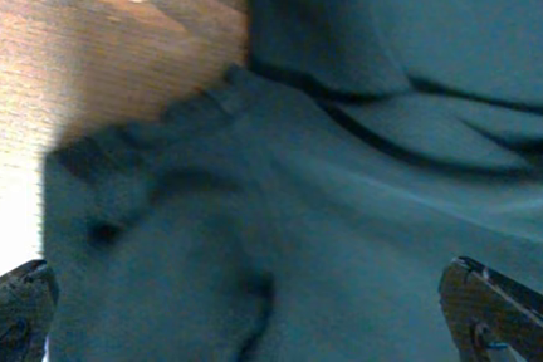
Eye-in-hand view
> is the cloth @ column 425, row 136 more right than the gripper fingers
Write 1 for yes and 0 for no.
1
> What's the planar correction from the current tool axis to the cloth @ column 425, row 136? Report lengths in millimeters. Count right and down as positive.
[93, 23]
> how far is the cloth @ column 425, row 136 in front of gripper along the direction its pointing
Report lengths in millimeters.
124
